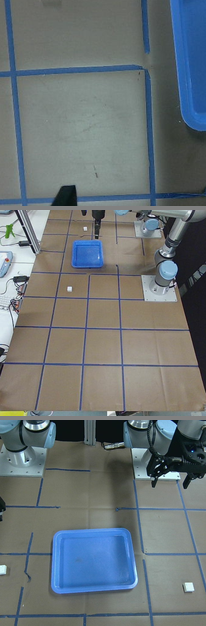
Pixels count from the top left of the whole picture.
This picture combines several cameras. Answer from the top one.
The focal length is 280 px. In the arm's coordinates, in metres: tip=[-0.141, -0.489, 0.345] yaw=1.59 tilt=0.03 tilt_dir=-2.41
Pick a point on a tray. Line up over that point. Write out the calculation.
Tray: pixel (179, 60)
Spot straight below the gripper: (153, 102)
Gap right in the picture ≈ 0.042 m
Gap up in the picture ≈ 0.073 m
Picture right, in the arm's axes = (cos(yaw), sin(yaw)) = (cos(1.59), sin(1.59)) = (-0.019, 1.000)
Picture up, in the arm's axes = (-sin(yaw), cos(yaw)) = (-1.000, -0.019)
Move = gap right × picture right + gap up × picture up = 0.042 × (-0.019, 1.000) + 0.073 × (-1.000, -0.019) = (-0.074, 0.041) m
New position = tip + move = (-0.141, -0.489) + (-0.074, 0.041) = (-0.215, -0.448) m
Distance to move = √((-0.074)² + 0.041²) = 0.085 m
Already lined up (within 0.02 m)? 0.085 ≥ 0.02, so no
